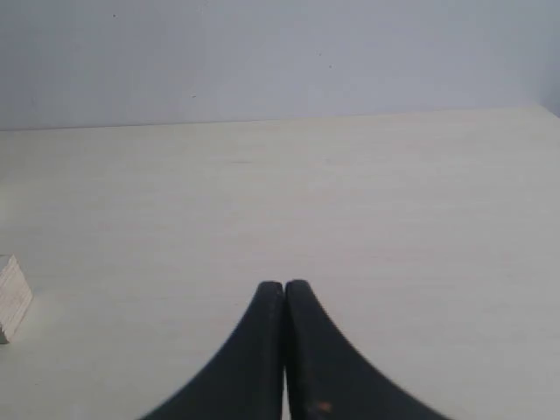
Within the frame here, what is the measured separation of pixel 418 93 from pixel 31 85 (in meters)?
0.589

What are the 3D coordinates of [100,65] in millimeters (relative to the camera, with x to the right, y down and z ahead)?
(-263, -188, 641)

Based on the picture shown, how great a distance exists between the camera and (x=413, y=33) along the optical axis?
0.624 meters

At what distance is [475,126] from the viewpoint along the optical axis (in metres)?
0.646

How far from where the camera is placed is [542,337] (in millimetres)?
324

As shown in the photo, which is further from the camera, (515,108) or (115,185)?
(515,108)

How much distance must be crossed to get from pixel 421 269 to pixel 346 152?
235 millimetres

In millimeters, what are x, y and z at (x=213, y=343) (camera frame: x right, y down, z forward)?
(-49, 114, 327)

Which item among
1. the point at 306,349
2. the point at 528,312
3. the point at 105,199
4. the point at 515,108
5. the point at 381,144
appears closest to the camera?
the point at 306,349

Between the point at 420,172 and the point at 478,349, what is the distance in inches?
10.17

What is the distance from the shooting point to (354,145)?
0.601 m

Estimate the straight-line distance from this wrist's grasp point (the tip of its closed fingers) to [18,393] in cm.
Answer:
27.2

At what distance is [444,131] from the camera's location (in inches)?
24.94

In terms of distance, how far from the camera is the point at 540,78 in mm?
665

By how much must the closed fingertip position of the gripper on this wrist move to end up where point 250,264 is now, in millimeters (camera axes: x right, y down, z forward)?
(-27, 33, 280)

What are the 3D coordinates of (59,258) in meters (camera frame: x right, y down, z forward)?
(-0.208, 0.063, 0.413)

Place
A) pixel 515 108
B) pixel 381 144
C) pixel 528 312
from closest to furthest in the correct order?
pixel 528 312 → pixel 381 144 → pixel 515 108

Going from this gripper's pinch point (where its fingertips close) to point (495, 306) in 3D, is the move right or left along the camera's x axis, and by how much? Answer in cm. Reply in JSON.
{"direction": "right", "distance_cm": 17.3}

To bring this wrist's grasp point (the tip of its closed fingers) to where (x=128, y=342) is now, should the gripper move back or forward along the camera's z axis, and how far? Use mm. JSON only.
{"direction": "forward", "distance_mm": 210}

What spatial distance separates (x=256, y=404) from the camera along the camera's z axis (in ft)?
0.206

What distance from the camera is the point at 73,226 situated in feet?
1.495

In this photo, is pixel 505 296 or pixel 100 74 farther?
pixel 100 74

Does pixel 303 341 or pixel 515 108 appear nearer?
pixel 303 341

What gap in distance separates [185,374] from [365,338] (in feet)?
0.441

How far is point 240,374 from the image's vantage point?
0.238 ft

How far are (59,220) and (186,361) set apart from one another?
245mm

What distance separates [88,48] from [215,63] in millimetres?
182
